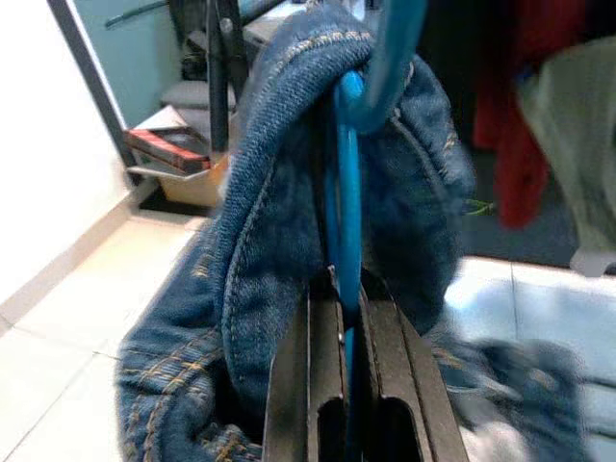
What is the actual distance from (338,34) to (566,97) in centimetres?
41.2

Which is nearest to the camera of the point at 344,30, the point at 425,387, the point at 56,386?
the point at 425,387

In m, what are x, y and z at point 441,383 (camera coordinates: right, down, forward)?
(0.024, 0.028, 0.069)

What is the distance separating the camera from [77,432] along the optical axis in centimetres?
86.0

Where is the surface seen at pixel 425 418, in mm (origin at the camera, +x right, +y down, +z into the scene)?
(19, 31, 63)

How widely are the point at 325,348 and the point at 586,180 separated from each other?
1.498ft

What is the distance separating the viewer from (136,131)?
48.86 inches

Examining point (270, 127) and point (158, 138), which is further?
point (158, 138)

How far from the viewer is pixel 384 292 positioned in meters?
0.089

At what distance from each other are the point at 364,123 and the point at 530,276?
1155 mm

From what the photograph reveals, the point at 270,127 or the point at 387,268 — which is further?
the point at 387,268

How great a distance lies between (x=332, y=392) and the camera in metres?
0.066

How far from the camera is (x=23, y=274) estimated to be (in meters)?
1.073

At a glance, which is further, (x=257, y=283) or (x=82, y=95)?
(x=82, y=95)

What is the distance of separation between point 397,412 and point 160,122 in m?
1.424

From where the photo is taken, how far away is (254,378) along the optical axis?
0.338 ft

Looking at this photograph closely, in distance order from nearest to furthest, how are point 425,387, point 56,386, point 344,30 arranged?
point 425,387, point 344,30, point 56,386

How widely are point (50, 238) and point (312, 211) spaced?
49.44 inches

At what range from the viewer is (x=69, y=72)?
1.106 m

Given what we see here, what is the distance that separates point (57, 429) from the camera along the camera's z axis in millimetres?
868

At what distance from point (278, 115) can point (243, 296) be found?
0.154 ft

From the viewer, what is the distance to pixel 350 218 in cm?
8.4

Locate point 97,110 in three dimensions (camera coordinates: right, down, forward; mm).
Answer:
(-641, -351, 1197)
